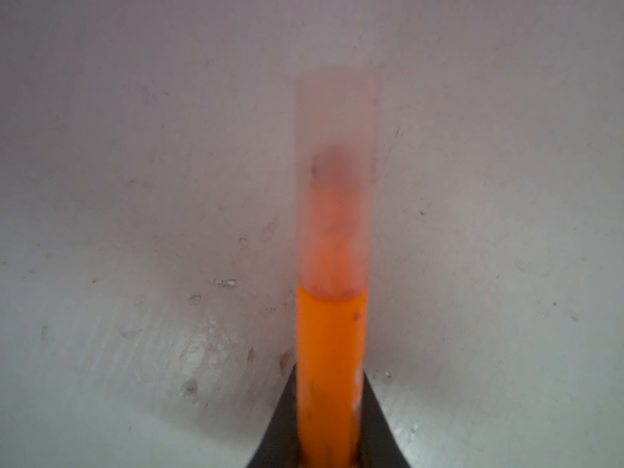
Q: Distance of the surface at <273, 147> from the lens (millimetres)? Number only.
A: 92
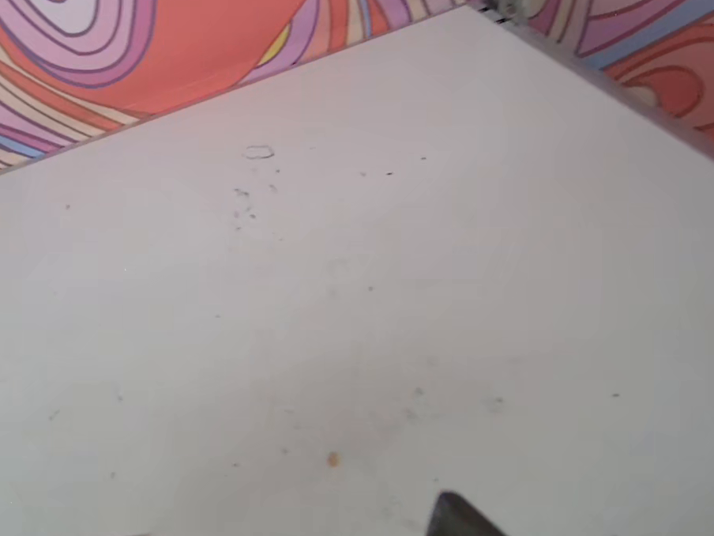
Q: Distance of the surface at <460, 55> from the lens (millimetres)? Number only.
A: 566
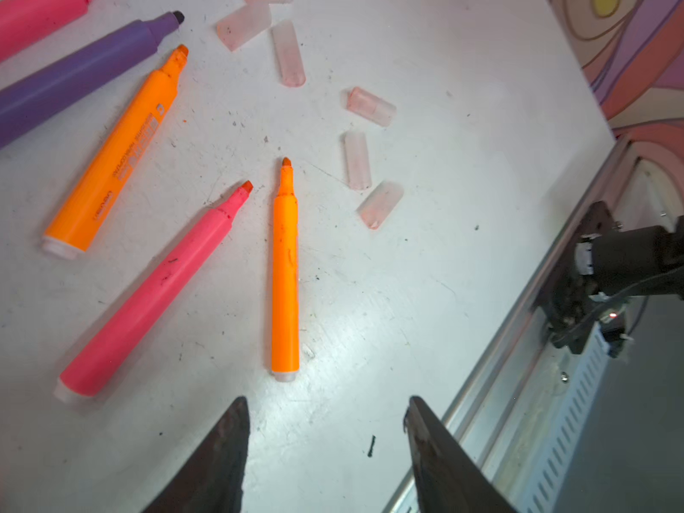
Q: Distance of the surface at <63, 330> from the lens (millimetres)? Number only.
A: 121
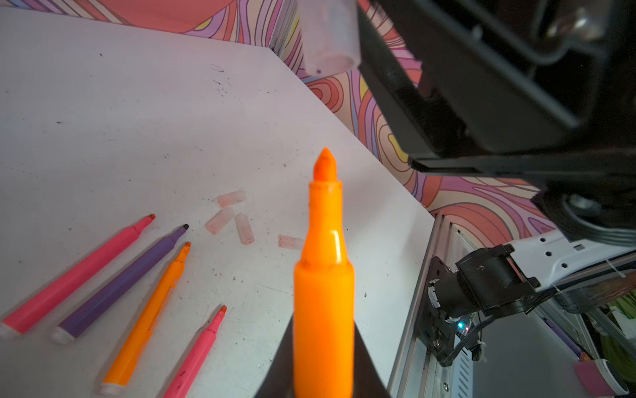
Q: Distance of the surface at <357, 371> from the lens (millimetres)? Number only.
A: 62
